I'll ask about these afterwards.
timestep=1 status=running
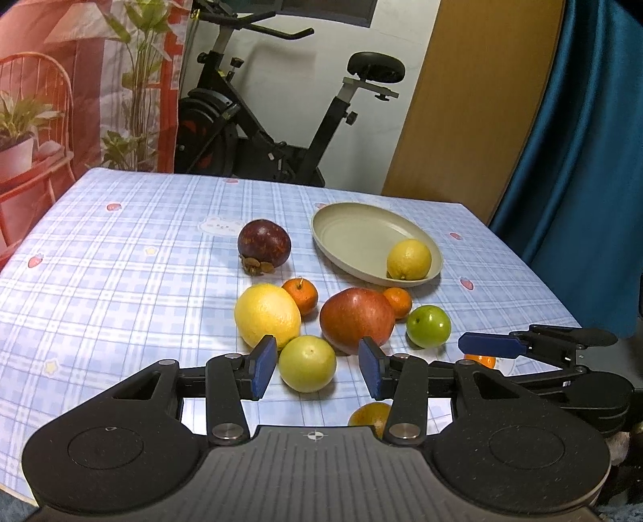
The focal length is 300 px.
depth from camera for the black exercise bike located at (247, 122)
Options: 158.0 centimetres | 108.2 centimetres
108.2 centimetres
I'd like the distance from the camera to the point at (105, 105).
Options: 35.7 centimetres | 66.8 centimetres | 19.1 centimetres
66.8 centimetres
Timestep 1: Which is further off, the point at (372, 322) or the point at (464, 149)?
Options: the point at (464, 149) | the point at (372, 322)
the point at (464, 149)
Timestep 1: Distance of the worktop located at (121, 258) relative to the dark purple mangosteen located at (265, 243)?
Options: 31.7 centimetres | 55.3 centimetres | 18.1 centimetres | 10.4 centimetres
18.1 centimetres
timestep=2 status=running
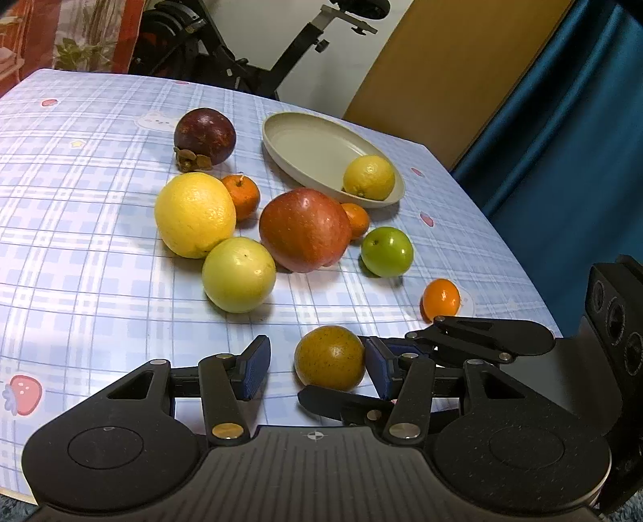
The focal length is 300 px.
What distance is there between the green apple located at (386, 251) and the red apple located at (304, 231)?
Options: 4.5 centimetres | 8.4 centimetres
8.4 centimetres
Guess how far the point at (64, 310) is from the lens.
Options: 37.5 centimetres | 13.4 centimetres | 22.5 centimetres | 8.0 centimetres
13.4 centimetres
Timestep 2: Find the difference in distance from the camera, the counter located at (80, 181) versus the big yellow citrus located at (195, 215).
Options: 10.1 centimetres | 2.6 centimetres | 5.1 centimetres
2.6 centimetres
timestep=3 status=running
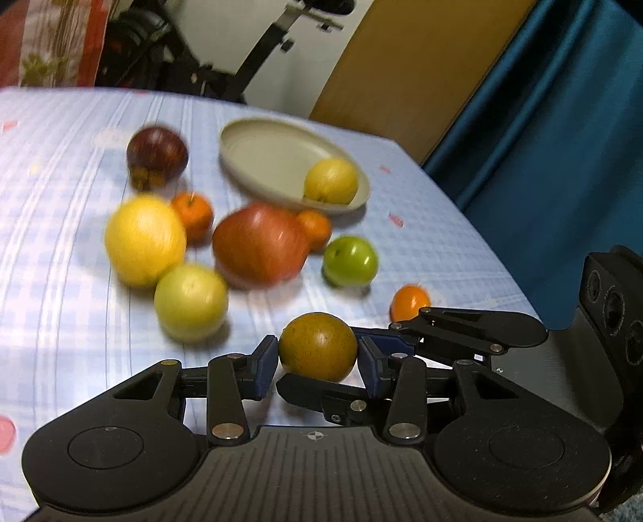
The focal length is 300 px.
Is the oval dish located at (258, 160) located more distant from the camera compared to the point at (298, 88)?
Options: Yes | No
No
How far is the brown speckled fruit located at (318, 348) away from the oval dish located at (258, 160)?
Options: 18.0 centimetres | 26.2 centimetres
26.2 centimetres
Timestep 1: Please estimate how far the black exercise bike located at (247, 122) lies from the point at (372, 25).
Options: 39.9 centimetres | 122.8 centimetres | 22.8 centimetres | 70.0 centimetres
70.0 centimetres
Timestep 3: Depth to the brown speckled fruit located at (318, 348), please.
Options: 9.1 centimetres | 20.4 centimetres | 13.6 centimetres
13.6 centimetres
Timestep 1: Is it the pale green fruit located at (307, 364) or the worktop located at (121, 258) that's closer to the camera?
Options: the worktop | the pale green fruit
the pale green fruit
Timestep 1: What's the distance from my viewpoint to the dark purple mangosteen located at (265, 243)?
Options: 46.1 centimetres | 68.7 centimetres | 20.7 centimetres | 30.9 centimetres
30.9 centimetres
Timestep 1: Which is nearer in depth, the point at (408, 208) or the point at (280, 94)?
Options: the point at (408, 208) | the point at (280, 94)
the point at (408, 208)
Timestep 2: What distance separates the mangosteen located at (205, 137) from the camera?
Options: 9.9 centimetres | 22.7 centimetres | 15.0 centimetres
22.7 centimetres
